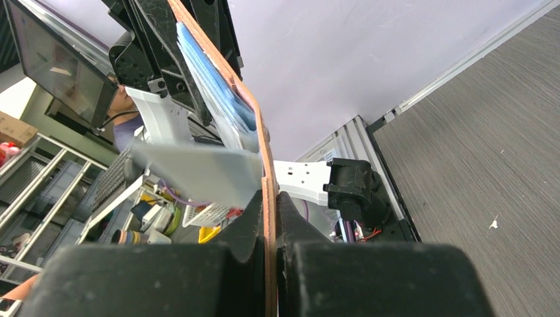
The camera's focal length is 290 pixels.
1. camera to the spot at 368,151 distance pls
653 mm.
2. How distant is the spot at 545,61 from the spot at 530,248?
319 mm.
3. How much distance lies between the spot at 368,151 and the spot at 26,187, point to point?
4047 mm.
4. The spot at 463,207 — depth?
432 mm.
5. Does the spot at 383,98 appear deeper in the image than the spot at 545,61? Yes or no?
Yes.
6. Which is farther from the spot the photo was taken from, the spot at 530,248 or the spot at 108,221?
The spot at 108,221.
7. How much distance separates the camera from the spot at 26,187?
3251 mm.
